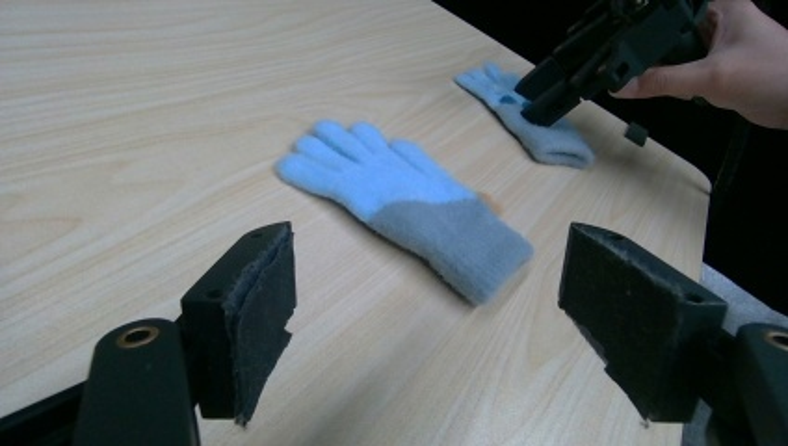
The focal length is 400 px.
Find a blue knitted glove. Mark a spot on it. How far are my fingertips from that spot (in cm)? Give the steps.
Where the fingertips would meet: at (430, 246), depth ≈ 11.2 cm
Blue knitted glove: at (372, 173), depth ≈ 21.1 cm
Ahead = object depth - fingertip depth = 21.1 - 11.2 = 9.9 cm
Right of the fingertips ≈ -2.1 cm
Down from the fingertips ≈ -3.2 cm
Straight-line distance = √(ahead² + right² + down²) = √(9.9² + (-2.1)² + (-3.2)²) = 10.6 cm
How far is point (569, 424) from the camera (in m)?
0.159
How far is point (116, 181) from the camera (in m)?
0.168
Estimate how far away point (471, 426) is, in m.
0.146
